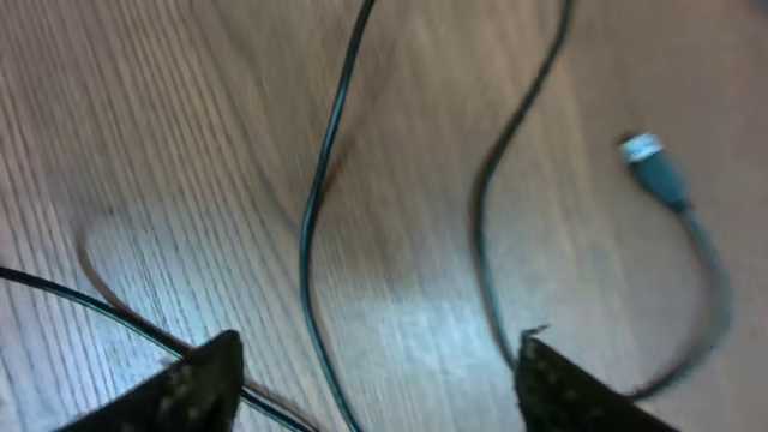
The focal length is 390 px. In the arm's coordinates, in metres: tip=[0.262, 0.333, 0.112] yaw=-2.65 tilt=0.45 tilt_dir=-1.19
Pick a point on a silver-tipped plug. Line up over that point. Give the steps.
Silver-tipped plug: at (654, 168)
Going straight down, the gripper lands at: (371, 277)
Error right in the image ≈ 0.153 m
Error up in the image ≈ 0.061 m
Image right, in the arm's axes = (cos(yaw), sin(yaw)) = (cos(-2.65), sin(-2.65)) = (-0.882, -0.472)
Image up, in the arm's axes = (-sin(yaw), cos(yaw)) = (0.472, -0.882)
Move = error right × image right + error up × image up = 0.153 × (-0.882, -0.472) + 0.061 × (0.472, -0.882) = (-0.106, -0.126) m
Target = tip + move = (0.262, 0.333) + (-0.106, -0.126) = (0.156, 0.207) m
Distance to move = √((-0.106)² + (-0.126)²) = 0.165 m
Lined up before the move (within 0.02 m)? 0.165 ≥ 0.02, so no
